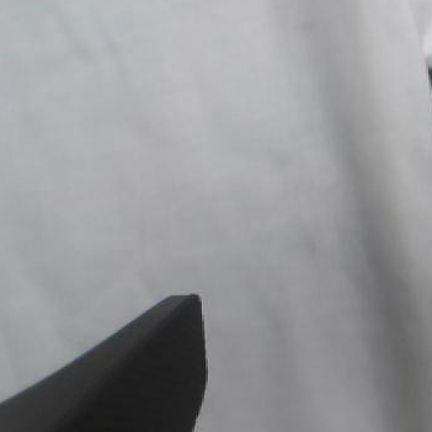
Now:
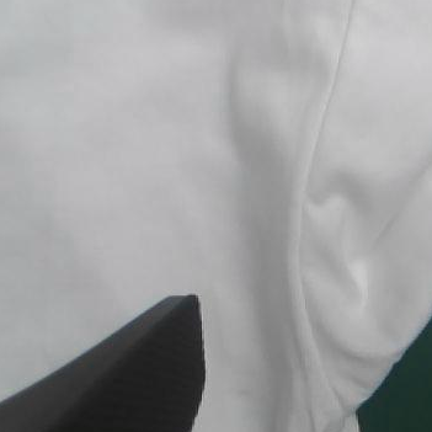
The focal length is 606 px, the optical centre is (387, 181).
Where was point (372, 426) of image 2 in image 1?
out of view
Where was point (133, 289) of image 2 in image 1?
out of view
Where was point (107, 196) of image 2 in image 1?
out of view
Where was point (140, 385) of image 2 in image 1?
on the gripper
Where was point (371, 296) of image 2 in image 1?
out of view
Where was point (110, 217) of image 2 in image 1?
out of view
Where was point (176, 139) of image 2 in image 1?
out of view
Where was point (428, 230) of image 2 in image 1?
out of view
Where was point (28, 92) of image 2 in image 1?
out of view
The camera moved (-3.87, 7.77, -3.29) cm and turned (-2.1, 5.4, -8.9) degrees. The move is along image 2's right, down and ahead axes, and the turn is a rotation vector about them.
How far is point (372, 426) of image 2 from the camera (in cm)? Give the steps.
In image 1: out of view, so can't triangulate
Estimated depth ~ 22.8 cm
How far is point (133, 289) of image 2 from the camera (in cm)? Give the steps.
In image 1: out of view, so can't triangulate
Estimated depth ~ 21.5 cm
